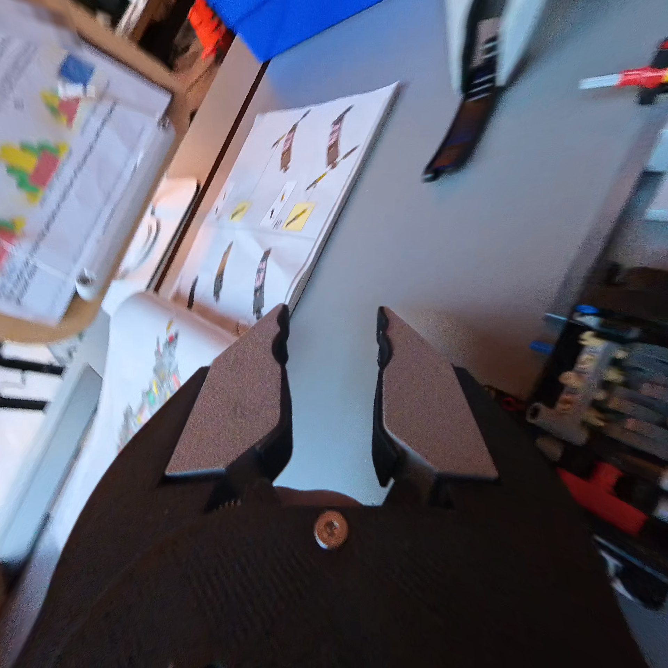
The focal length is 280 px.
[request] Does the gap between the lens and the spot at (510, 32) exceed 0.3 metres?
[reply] No
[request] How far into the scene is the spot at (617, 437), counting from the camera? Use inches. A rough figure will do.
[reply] 4 inches
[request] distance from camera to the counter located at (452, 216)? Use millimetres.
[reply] 178 millimetres
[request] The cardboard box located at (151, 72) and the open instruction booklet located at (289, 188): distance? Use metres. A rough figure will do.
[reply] 0.23 metres
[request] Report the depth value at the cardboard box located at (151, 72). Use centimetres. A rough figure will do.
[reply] 32 centimetres
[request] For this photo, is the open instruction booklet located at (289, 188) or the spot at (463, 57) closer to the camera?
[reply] The spot at (463, 57)
